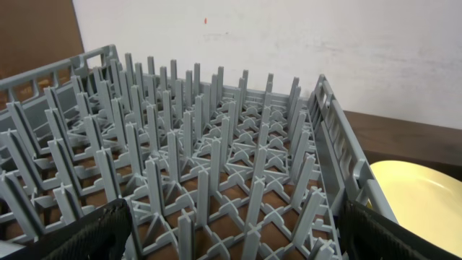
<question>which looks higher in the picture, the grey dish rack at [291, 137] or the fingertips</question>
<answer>The grey dish rack at [291, 137].</answer>
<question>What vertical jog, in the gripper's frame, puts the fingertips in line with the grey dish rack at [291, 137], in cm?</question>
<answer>12.3cm down.</answer>
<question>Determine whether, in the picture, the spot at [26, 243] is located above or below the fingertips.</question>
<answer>Below.</answer>
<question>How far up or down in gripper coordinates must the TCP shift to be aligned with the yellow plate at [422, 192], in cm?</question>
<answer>16.5cm down.</answer>
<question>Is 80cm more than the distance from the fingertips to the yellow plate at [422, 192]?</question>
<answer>Yep.</answer>
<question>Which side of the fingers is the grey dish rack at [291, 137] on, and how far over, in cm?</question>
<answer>10.4cm to the right.</answer>
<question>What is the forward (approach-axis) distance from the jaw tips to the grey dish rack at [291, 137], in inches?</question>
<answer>11.8in.</answer>
